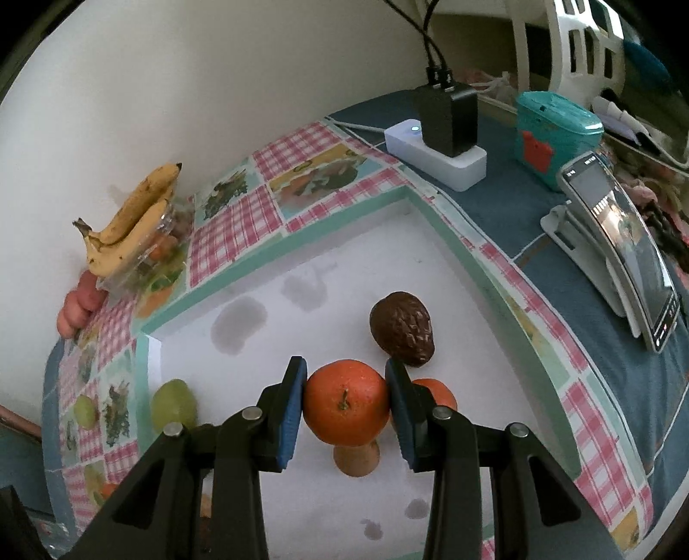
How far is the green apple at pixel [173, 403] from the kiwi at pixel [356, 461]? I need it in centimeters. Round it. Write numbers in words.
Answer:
Fourteen centimetres
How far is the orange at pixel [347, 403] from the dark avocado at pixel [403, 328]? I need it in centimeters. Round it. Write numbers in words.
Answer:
Six centimetres
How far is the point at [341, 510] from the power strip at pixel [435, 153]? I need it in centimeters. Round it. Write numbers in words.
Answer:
Thirty centimetres
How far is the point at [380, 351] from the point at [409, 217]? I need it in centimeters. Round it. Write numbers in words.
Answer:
Eleven centimetres
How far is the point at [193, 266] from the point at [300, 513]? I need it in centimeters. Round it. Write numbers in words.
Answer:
Twenty-seven centimetres
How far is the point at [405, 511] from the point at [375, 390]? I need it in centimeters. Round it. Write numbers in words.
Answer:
Ten centimetres
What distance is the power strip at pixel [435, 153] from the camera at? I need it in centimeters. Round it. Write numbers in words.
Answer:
Twenty-two centimetres
